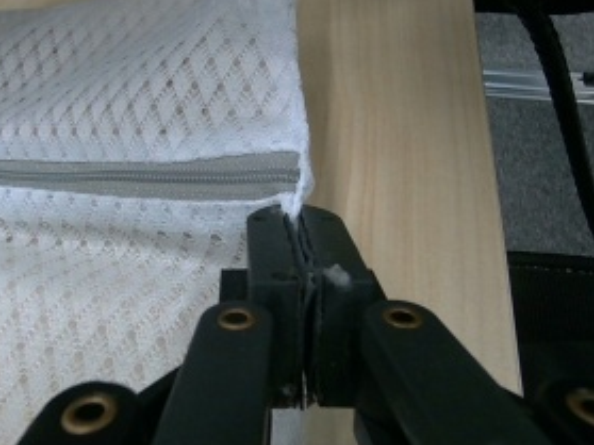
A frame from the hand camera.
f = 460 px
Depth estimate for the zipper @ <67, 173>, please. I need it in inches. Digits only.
5.0

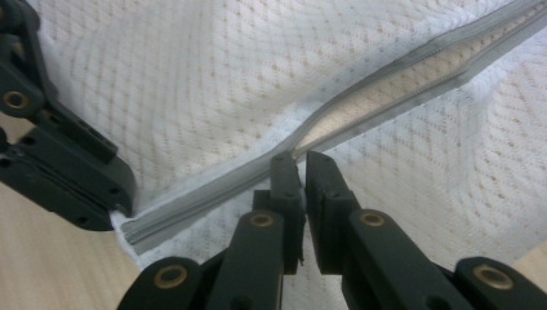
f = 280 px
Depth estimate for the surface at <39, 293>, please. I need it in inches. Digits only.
4.4

